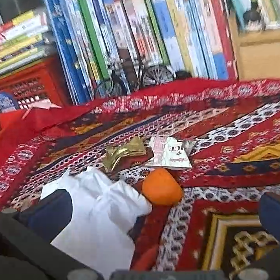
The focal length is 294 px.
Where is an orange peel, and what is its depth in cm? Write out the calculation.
Position in the image: (162, 187)
Opposite edges: (148, 201), (174, 177)
Size in the image = √((174 - 148)² + (201 - 177)²) = 35 px
Real size ≈ 4.1 cm
Distance = focal length × real size / size in the image = 294 × 4.1 / 35 = 34.4 cm
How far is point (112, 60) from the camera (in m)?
0.592
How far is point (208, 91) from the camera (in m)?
0.536
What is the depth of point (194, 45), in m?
0.568
